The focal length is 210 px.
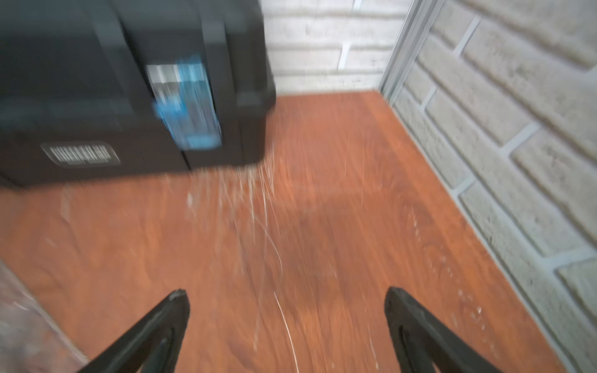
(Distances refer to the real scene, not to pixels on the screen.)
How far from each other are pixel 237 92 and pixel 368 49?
0.33m

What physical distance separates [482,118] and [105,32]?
400 millimetres

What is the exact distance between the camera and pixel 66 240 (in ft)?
0.71

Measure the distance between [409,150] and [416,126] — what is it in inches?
2.16

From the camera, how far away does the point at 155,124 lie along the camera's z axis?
203 millimetres

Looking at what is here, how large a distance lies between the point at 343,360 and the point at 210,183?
0.22 metres

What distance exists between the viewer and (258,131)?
0.25 m

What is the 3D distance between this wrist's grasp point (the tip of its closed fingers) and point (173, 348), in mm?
49

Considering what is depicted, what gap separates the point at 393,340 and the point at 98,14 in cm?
24.9

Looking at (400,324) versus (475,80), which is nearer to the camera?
(400,324)

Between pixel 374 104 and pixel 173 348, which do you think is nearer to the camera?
pixel 173 348

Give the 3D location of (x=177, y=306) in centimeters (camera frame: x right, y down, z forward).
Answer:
(-4.6, 4.6, 8.5)

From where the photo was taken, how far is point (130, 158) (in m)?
0.24

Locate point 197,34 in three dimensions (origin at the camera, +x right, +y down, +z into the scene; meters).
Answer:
(-0.070, -0.106, 0.158)

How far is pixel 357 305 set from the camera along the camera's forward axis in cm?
20.6

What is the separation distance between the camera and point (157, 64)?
0.544ft

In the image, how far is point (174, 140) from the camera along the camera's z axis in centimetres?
22.0

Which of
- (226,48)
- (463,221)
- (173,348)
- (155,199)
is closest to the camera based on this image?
(173,348)

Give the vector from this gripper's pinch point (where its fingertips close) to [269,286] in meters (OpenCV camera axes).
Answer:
(-0.022, 0.045, 0.113)

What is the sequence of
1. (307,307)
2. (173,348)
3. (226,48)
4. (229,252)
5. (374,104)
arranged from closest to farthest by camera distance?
1. (173,348)
2. (226,48)
3. (307,307)
4. (229,252)
5. (374,104)

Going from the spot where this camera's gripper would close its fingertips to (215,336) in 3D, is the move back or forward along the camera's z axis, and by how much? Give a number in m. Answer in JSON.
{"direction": "forward", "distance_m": 0.088}

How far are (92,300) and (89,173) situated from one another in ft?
0.44

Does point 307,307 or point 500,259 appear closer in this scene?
point 307,307

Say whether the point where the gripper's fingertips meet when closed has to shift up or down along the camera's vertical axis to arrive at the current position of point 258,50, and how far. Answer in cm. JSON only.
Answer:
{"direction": "up", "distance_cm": 16.0}

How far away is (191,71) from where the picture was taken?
6.84 inches

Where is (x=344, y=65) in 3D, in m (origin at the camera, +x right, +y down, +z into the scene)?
(0.105, -0.217, 0.411)

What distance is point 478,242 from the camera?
10.52 inches
